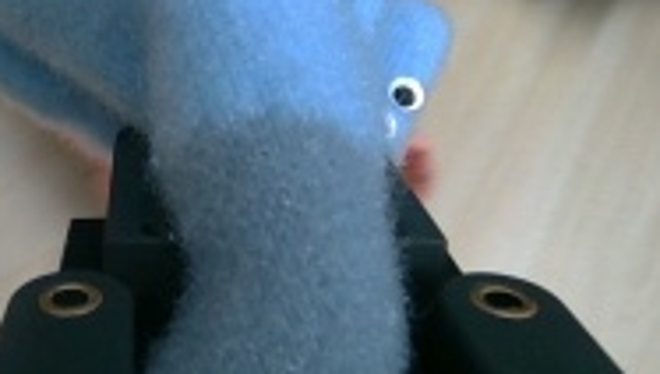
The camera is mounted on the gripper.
The depth of point (220, 125) is 3.3 inches.
From the viewpoint of this photo, the blue glove at (202, 8) is 3.4 inches away.
Comparing how far point (118, 1) and point (637, 164) are from the camera, the farther is point (637, 164).
The blue glove at (202, 8) and point (220, 125) are 0.6 inches apart.
The depth of point (58, 199) is 9.3 inches.
Point (19, 354) and point (58, 199) sit about 7.2 inches from each other.
The direct distance between point (217, 185) and point (538, 305) works out to 1.3 inches.
Point (538, 305) lies at roughly 3.1 inches from the camera.
